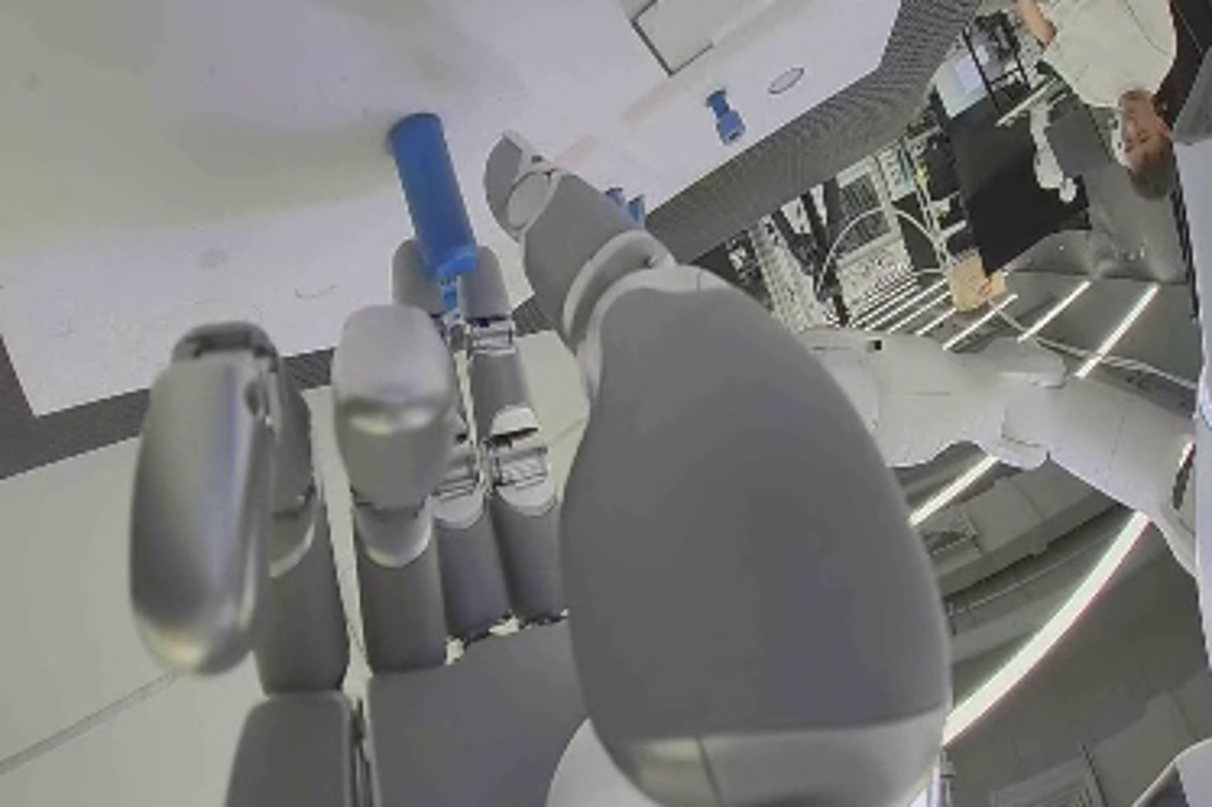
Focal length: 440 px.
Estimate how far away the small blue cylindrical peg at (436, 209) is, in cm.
11.7
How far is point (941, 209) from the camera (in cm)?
219.6
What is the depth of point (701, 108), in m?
0.21
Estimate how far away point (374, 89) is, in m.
0.11
